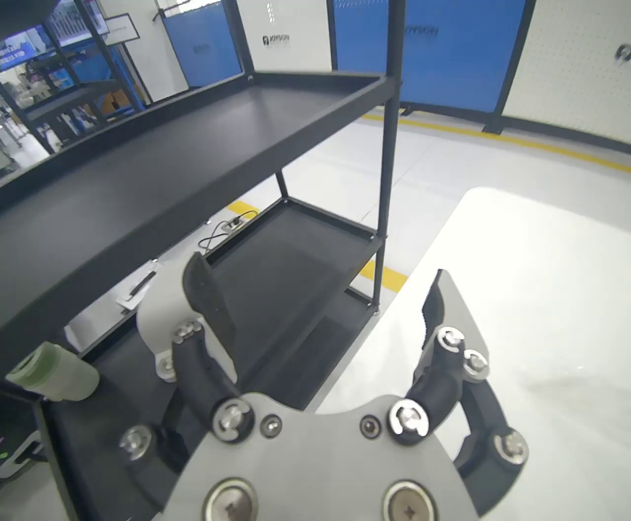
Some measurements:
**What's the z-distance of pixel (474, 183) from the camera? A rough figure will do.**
Approximately 1.39 meters.

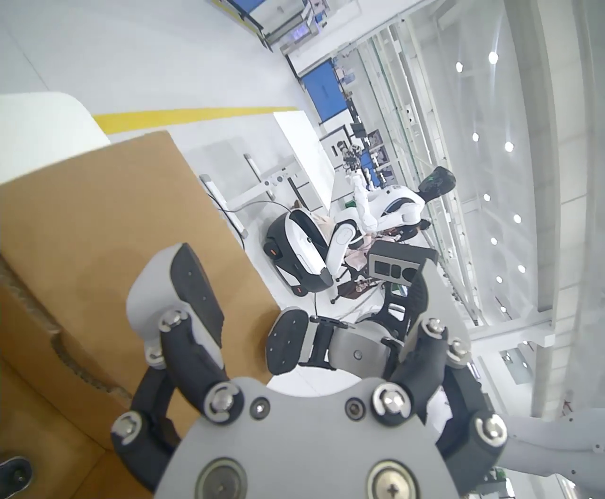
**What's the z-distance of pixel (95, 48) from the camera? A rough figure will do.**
Approximately 1.07 meters.

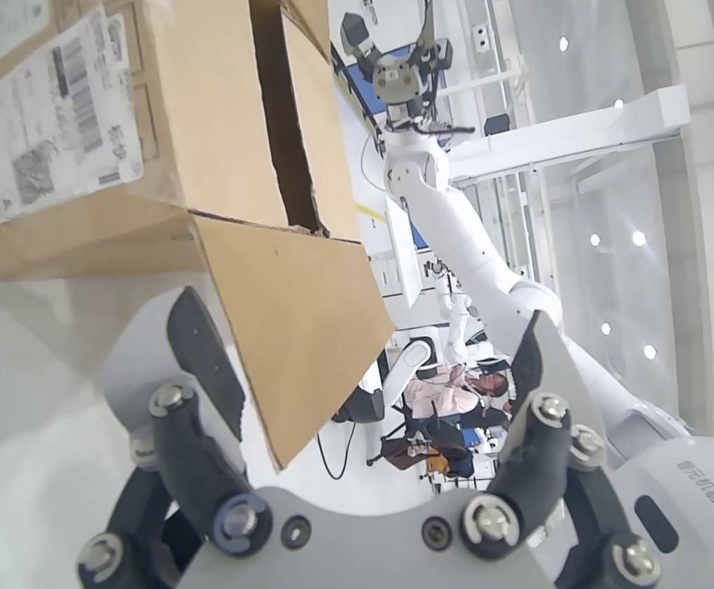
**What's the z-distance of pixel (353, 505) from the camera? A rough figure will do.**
Approximately 2.25 meters.

